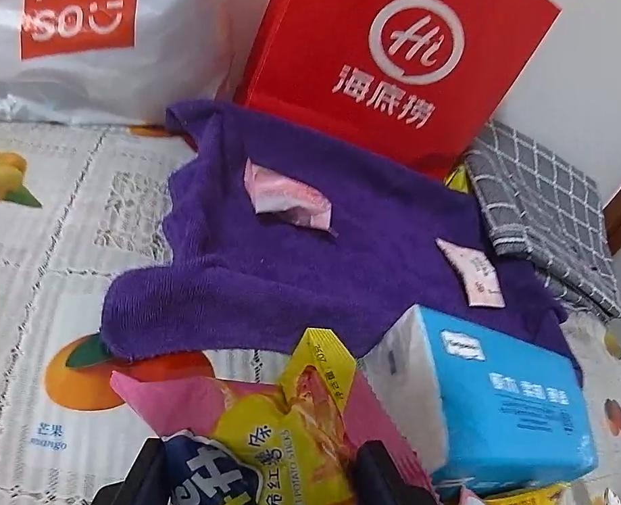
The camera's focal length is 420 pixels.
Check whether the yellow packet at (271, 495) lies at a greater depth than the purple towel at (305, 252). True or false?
False.
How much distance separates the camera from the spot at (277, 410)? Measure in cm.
10.9 centimetres.
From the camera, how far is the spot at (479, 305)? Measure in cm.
34.1 centimetres.
